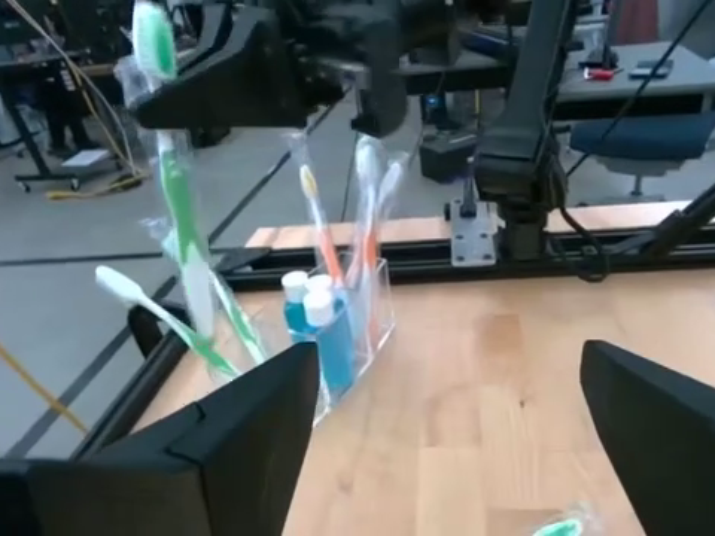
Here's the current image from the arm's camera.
Prompt: Could you estimate how far the toothbrush near [112, 280] is from the camera?
Response: 30.6 cm.

Prompt: hmm, the toothbrush near [112, 280]... left of my hand or right?
Response: Left.

